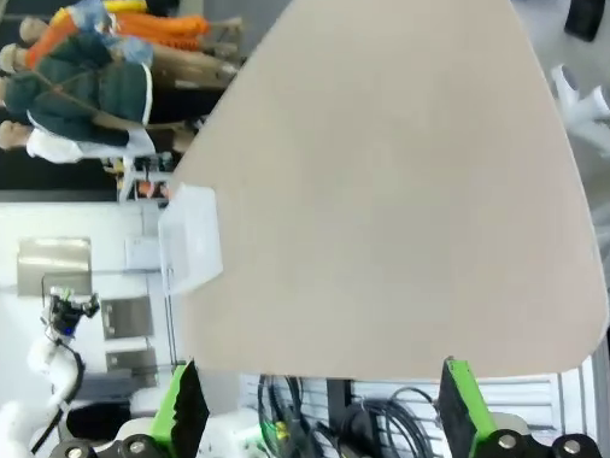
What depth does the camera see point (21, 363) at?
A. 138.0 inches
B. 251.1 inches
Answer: A
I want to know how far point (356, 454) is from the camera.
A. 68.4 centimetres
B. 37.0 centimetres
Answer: A
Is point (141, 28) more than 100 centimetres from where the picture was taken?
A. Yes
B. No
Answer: A
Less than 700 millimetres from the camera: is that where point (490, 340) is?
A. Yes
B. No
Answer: A
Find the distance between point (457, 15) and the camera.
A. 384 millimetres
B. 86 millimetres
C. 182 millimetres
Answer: A
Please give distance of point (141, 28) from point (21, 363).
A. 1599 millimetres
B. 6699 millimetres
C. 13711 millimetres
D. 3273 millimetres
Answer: D
